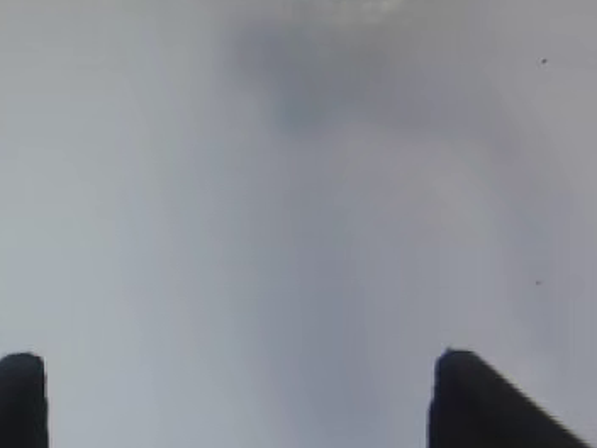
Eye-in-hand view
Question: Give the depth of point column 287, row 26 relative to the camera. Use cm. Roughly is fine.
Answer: 35 centimeters

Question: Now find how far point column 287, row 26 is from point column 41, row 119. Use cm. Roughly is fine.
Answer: 11 centimeters

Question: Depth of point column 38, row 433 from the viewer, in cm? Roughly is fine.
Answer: 11 centimeters

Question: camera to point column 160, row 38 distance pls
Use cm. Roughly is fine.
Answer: 34 centimeters

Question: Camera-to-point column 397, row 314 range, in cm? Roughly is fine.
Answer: 35 centimeters

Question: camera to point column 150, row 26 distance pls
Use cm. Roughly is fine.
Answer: 34 centimeters

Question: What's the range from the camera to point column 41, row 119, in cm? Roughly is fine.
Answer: 33 centimeters

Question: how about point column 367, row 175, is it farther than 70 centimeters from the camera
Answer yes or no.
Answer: No

